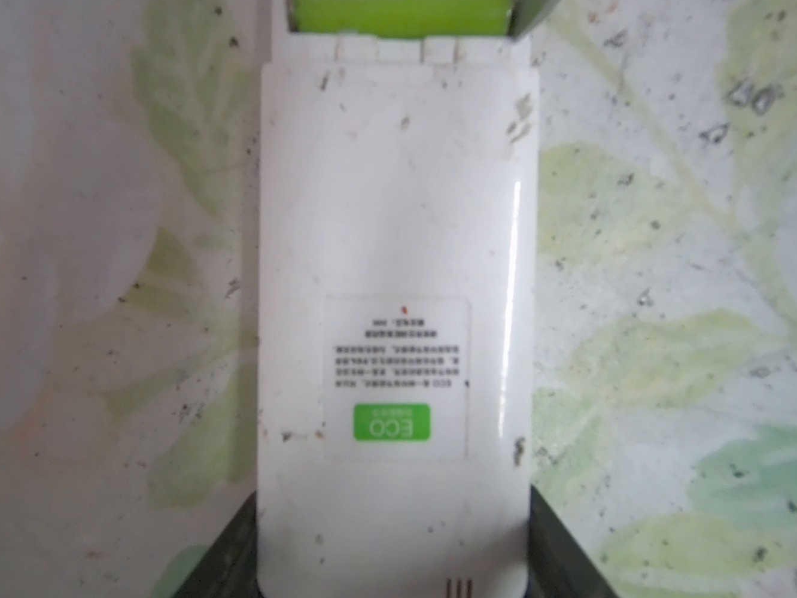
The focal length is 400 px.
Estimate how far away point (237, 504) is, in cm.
9.8
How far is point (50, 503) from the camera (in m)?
0.10
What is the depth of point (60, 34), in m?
0.09
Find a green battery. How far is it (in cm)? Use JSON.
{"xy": [417, 9], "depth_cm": 7.9}
